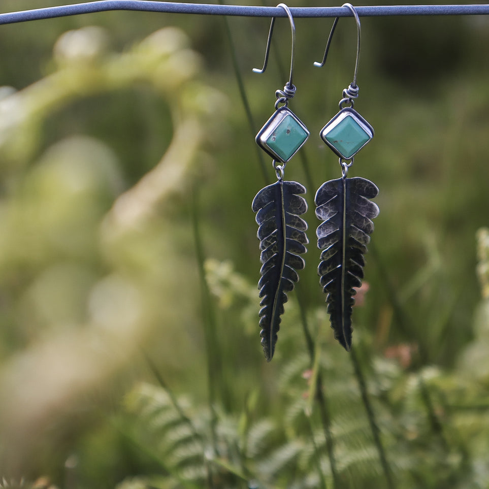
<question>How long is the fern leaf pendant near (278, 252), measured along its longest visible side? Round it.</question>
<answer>Around 4 centimeters long.</answer>
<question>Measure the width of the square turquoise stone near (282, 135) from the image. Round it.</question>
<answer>I'd estimate 1 centimeter.</answer>
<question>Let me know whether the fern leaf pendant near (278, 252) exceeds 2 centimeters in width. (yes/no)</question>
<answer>No.</answer>
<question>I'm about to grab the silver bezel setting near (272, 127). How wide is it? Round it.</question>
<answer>It's about 1 centimeter across.</answer>
